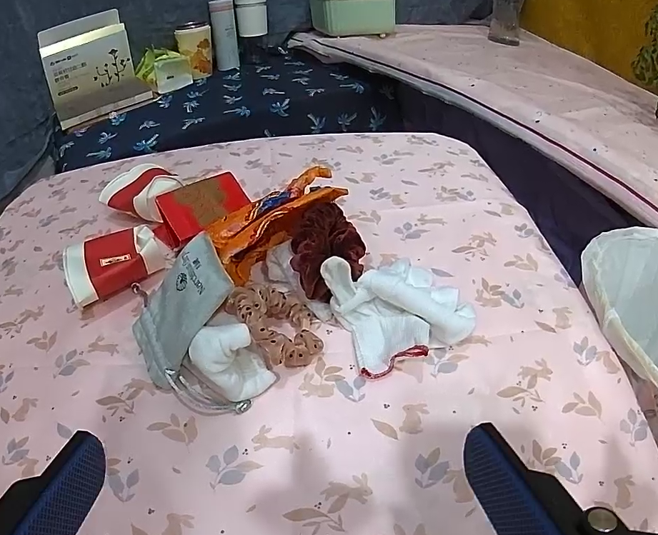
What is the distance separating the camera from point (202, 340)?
0.264 m

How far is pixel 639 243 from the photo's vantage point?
415mm

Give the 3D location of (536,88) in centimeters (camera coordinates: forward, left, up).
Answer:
(73.8, -40.7, 34.8)

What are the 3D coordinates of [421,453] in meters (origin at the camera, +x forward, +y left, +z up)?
(0.254, -0.060, -0.115)

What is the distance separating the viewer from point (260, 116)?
792 mm

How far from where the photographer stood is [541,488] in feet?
0.259

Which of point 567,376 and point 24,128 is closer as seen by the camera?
point 567,376

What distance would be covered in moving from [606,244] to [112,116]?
2.935ft

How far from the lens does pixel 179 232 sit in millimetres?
381

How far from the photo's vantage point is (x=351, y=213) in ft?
1.486

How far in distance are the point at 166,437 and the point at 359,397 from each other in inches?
5.23

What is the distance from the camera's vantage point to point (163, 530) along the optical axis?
0.211 metres

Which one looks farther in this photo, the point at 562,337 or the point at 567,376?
the point at 562,337

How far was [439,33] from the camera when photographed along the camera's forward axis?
108.8 cm

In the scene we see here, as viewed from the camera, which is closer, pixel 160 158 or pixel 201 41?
pixel 160 158

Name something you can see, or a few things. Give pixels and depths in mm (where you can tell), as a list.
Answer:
- dark red scrunchie [326,252]
- flower vase [504,9]: 1054 mm
- tan scrunchie [279,323]
- red box [201,204]: 407 mm
- green box [351,11]: 944 mm
- grey pouch [186,298]: 279 mm

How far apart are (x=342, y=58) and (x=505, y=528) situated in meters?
1.016

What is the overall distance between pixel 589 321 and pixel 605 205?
1.286 ft
